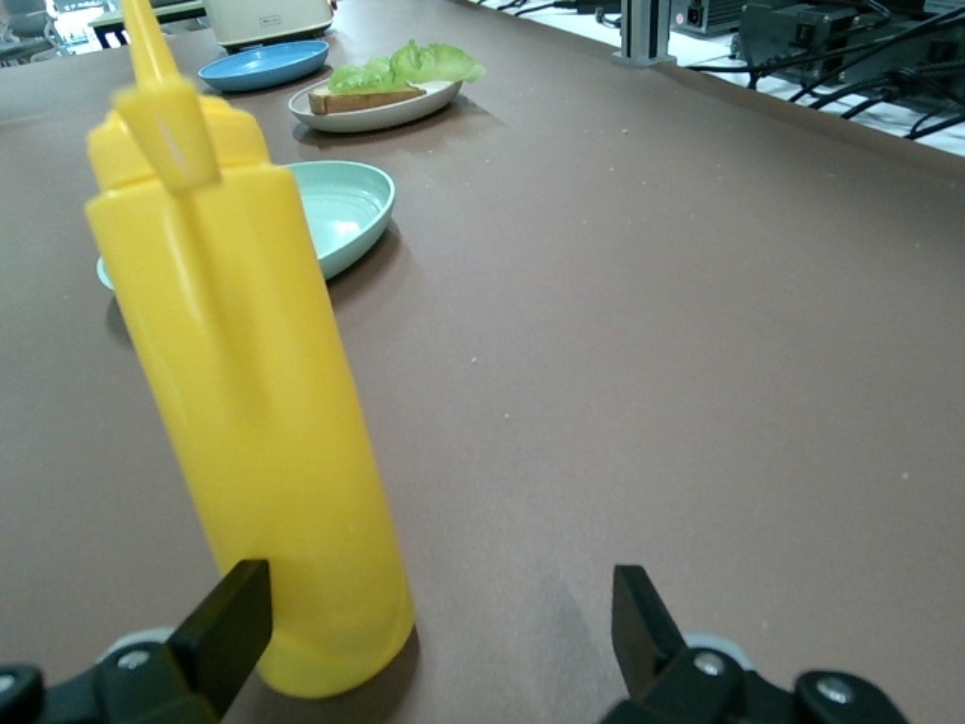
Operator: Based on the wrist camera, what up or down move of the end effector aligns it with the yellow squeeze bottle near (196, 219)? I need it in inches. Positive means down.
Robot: -3.7
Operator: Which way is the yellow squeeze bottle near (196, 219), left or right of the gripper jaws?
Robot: left
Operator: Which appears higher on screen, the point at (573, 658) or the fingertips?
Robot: the fingertips
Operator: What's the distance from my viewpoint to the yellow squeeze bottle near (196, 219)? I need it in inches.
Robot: 4.4
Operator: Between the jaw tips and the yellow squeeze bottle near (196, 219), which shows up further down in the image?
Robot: the jaw tips
